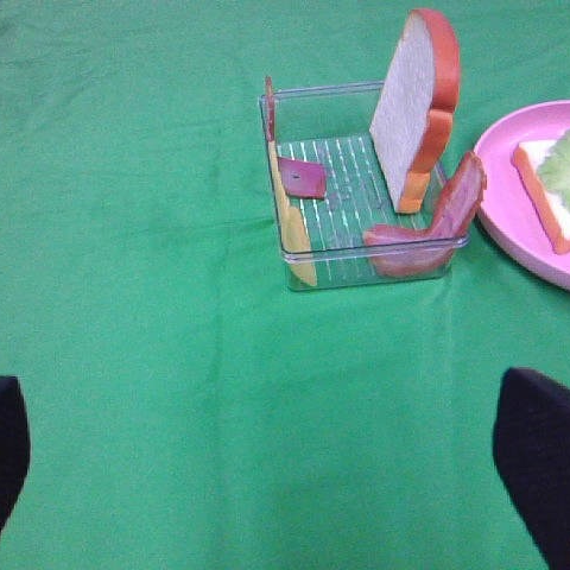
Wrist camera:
The camera sees the bread seen at (411, 125) at a depth of 44.9 centimeters.
In the end effector frame, the vertical misalignment between the approach axis and the bread seen at (411, 125) is 0.8 centimeters up.
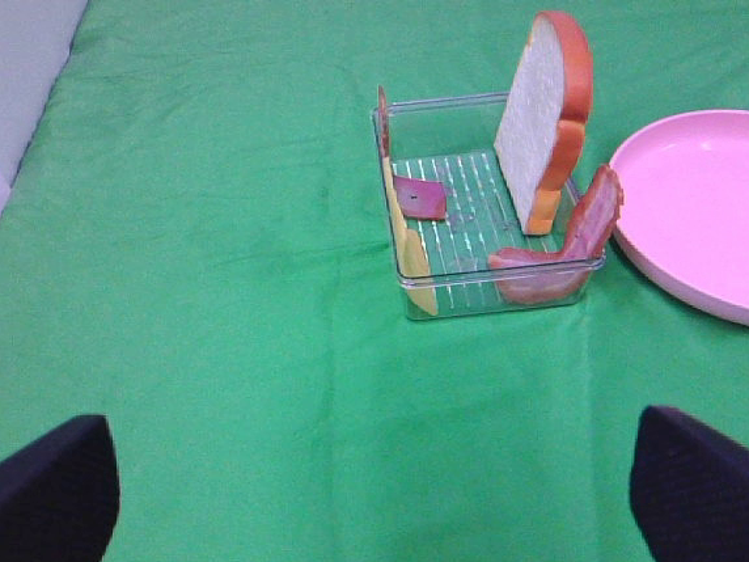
The camera sees the bread seen at (540, 136) at a depth of 44.7 centimeters.
In the end effector frame, the vertical misalignment between the approach axis and the bread seen at (540, 136) is 1.0 centimeters up.
